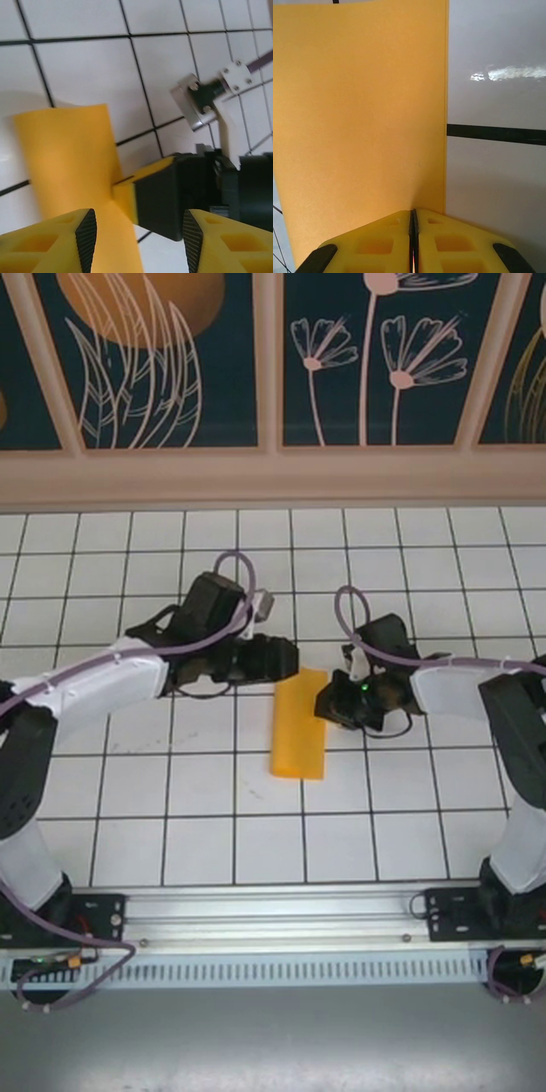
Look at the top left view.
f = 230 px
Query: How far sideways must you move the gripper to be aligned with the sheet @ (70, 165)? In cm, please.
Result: The lateral offset of the sheet @ (70, 165) from the gripper fingertips is 5.5 centimetres to the left.
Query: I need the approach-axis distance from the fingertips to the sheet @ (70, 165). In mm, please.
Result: The forward offset of the sheet @ (70, 165) from the gripper's fingertips along the gripper's axis is 83 millimetres.
